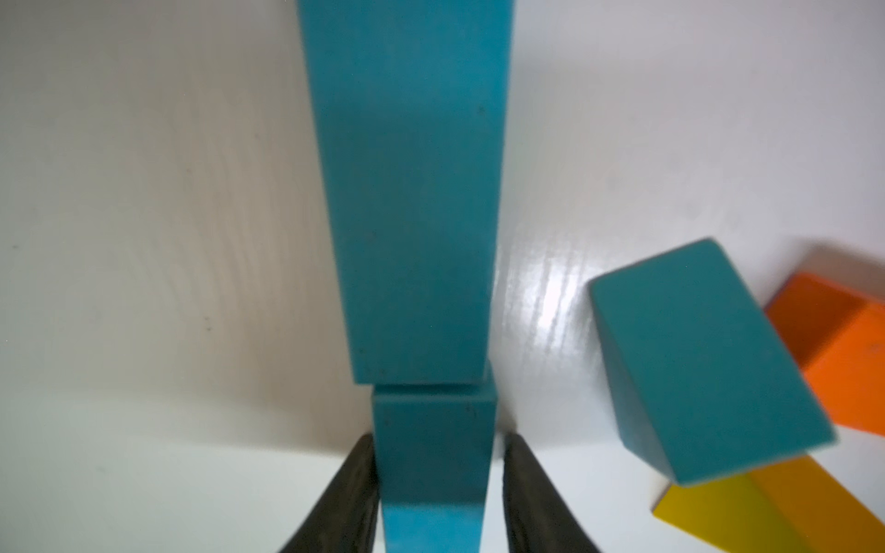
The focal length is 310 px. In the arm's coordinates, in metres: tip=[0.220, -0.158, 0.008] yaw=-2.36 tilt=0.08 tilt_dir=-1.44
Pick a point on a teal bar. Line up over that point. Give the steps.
Teal bar: pixel (431, 455)
Spot straight below the gripper: (442, 450)
Offset right in the picture ≈ -0.003 m
Offset up in the picture ≈ 0.016 m
Picture right, in the arm's axes = (cos(yaw), sin(yaw)) = (cos(-2.36), sin(-2.36)) = (-0.710, -0.704)
Picture up, in the arm's axes = (-sin(yaw), cos(yaw)) = (0.704, -0.710)
Move = offset right · picture right + offset up · picture up = -0.003 · (-0.710, -0.704) + 0.016 · (0.704, -0.710) = (0.013, -0.009) m
Target = tip + move = (0.220, -0.158) + (0.013, -0.009) = (0.233, -0.167) m
Distance to move = √(0.013² + (-0.009)²) = 0.016 m
Already lined up (within 0.02 m)? 0.016 < 0.02, so yes
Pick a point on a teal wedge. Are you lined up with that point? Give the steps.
Teal wedge: pixel (708, 363)
Spot straight below the gripper: (442, 450)
Offset right in the picture ≈ 0.056 m
Offset up in the picture ≈ 0.042 m
Picture right, in the arm's axes = (cos(yaw), sin(yaw)) = (cos(-2.36), sin(-2.36)) = (-0.710, -0.704)
Picture up, in the arm's axes = (-sin(yaw), cos(yaw)) = (0.704, -0.710)
Move = offset right · picture right + offset up · picture up = 0.056 · (-0.710, -0.704) + 0.042 · (0.704, -0.710) = (-0.010, -0.069) m
Target = tip + move = (0.220, -0.158) + (-0.010, -0.069) = (0.210, -0.227) m
Distance to move = √((-0.010)² + (-0.069)²) = 0.070 m
Lined up (within 0.02 m)? 0.070 ≥ 0.02, so no
